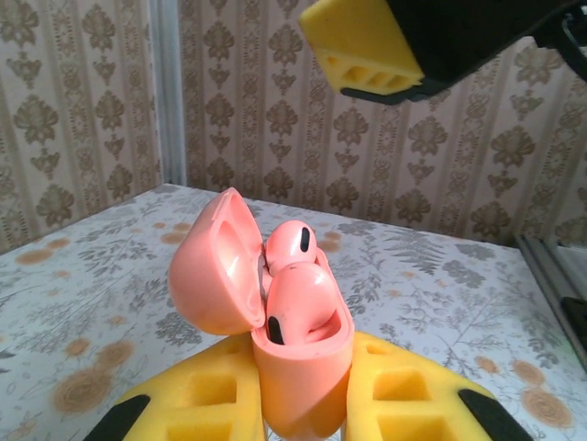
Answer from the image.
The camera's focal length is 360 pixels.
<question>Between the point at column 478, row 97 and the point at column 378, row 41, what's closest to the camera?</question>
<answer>the point at column 378, row 41</answer>
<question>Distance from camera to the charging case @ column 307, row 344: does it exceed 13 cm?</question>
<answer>no</answer>
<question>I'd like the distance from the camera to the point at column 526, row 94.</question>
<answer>57.0 cm</answer>
